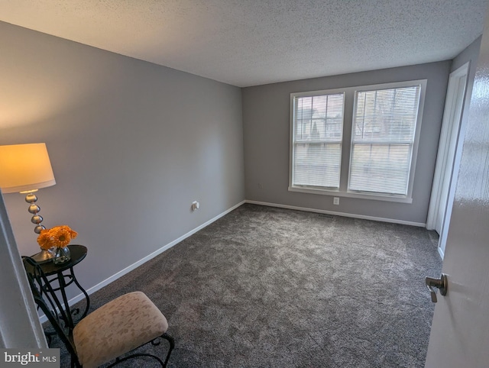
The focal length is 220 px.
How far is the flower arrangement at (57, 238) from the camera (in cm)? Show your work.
Edges: (36, 239), (77, 234)
Actual size ≈ 29.7 cm
Apparent size = √((77 − 36)² + (239 − 234)²) = 41 px
Depth = focal length × actual size ÷ apparent size = 220 × 29.7 ÷ 41 = 159.4 cm
